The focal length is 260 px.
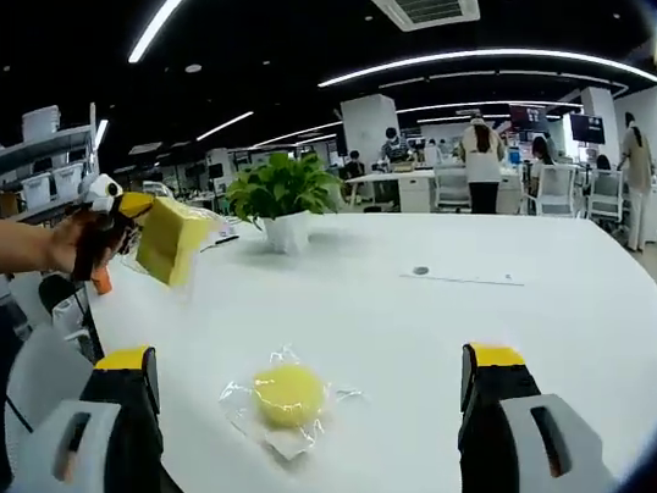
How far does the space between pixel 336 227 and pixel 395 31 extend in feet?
10.51

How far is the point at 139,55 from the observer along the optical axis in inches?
62.62

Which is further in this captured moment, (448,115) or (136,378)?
(448,115)

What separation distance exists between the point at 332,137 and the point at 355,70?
86.55 inches

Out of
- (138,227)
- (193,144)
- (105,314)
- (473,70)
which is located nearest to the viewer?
(138,227)

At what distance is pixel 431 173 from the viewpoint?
3.14 metres

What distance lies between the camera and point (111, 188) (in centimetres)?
28.6

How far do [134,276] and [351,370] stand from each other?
3.050 feet

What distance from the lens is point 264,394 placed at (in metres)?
0.25

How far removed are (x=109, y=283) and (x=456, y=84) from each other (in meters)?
6.38

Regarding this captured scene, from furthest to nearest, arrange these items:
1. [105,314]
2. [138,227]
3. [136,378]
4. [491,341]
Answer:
1. [105,314]
2. [491,341]
3. [138,227]
4. [136,378]

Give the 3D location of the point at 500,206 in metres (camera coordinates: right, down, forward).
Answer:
(1.946, -0.422, 2.418)

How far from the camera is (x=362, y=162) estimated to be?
555.5 centimetres

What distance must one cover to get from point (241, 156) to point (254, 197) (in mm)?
5424

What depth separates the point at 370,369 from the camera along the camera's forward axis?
32.3 centimetres

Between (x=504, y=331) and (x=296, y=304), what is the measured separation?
402 millimetres

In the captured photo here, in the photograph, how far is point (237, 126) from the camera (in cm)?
525.6

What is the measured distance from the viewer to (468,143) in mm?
2233

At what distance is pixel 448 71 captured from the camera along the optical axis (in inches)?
145.96

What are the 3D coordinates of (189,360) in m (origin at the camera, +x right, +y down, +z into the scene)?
(-0.230, 0.198, 0.361)

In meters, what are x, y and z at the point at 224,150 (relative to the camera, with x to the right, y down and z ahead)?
(-2.432, -2.255, 5.408)

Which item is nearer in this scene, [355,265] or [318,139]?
[355,265]

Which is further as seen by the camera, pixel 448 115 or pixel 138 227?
pixel 448 115
